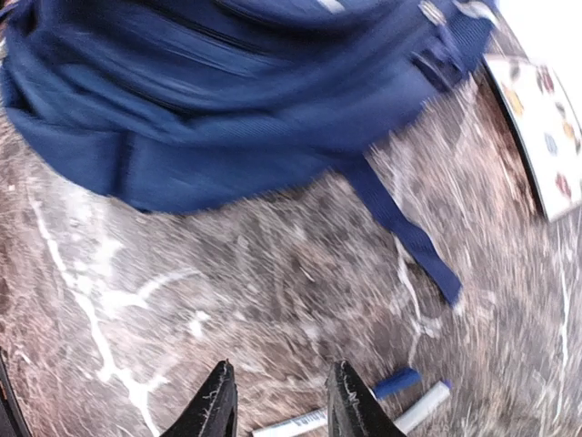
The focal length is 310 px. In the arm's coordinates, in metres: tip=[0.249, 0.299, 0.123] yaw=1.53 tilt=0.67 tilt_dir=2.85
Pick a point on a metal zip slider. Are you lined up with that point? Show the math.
Metal zip slider: pixel (435, 15)
Where the gripper would land if it went straight down: (251, 328)
Offset right in the picture ≈ 0.109 m
Offset up in the picture ≈ 0.202 m
Picture right, in the arm's axes = (cos(yaw), sin(yaw)) = (cos(1.53), sin(1.53)) = (0.041, 0.999)
Picture up, in the arm's axes = (-sin(yaw), cos(yaw)) = (-0.999, 0.041)
Move = offset right × picture right + offset up × picture up = 0.109 × (0.041, 0.999) + 0.202 × (-0.999, 0.041) = (-0.197, 0.117) m
New position = tip + move = (0.249, 0.299) + (-0.197, 0.117) = (0.052, 0.416) m
Length of the move = √((-0.197)² + 0.117²) = 0.229 m
Lined up (within 0.02 m)? 0.229 ≥ 0.02, so no
